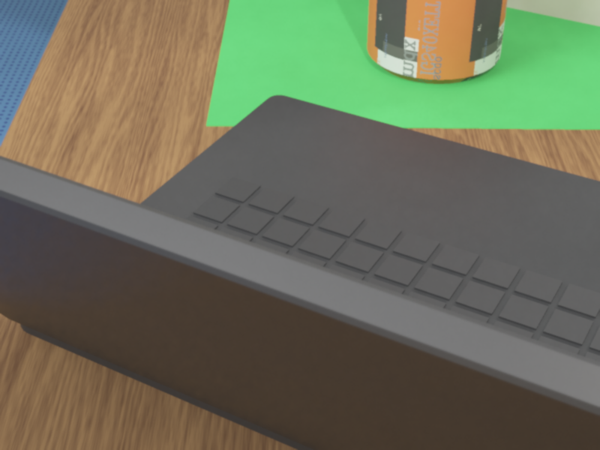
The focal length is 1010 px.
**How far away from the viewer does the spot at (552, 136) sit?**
around 55.9 centimetres

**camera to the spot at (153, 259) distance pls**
around 19.1 centimetres

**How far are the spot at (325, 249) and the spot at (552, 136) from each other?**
around 17.7 centimetres

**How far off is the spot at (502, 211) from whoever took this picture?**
around 47.8 centimetres

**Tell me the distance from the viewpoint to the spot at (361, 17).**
around 68.4 centimetres

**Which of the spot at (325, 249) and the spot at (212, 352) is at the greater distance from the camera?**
the spot at (325, 249)

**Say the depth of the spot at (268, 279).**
around 17.6 centimetres

